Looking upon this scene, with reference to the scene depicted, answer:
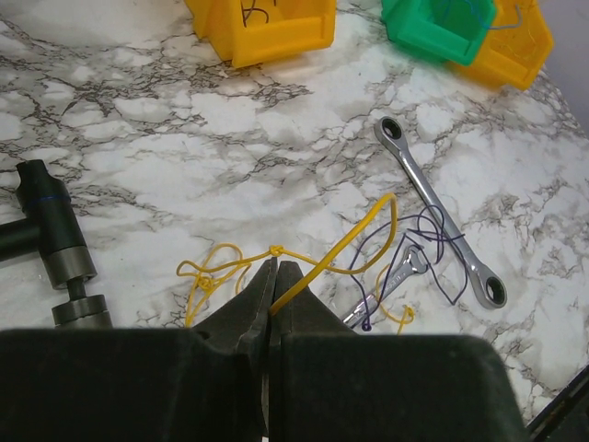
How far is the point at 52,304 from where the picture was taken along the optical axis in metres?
0.210

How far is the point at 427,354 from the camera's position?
0.032 metres

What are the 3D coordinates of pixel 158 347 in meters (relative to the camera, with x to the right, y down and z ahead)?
(-0.013, 0.011, 0.032)

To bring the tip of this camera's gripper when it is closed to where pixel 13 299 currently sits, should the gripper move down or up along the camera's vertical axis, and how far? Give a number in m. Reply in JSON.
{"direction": "down", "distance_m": 0.024}

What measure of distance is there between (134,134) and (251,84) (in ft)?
0.399

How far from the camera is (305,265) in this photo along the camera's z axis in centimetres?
29.3

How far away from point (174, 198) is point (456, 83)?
426 mm

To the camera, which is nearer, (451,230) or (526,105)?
(451,230)

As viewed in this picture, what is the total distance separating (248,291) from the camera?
107mm

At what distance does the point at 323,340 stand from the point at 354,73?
42.1cm

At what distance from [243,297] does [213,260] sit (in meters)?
0.167

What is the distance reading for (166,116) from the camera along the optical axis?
0.285m

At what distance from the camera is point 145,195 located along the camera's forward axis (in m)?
0.256

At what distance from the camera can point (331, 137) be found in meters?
0.356

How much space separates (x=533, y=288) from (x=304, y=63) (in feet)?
1.193

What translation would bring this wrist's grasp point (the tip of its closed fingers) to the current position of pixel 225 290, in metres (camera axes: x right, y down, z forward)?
(-0.045, 0.028, 0.109)

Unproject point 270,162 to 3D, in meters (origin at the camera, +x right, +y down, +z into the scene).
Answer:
(-0.023, -0.054, 0.313)

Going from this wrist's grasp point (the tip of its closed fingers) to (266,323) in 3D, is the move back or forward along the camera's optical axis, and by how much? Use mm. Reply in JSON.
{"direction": "back", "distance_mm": 64}

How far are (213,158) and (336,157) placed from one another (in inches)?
4.75

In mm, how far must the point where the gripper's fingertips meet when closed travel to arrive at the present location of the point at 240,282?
124

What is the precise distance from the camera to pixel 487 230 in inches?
16.31

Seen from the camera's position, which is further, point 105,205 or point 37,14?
point 37,14

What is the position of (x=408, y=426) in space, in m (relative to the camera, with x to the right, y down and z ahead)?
(0.009, 0.016, 0.028)

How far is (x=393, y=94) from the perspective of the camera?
424 millimetres

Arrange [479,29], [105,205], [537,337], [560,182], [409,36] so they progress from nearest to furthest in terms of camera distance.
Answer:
[105,205]
[537,337]
[409,36]
[479,29]
[560,182]

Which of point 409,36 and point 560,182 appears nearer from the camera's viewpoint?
point 409,36

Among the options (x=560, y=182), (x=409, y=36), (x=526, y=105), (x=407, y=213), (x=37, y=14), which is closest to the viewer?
(x=37, y=14)
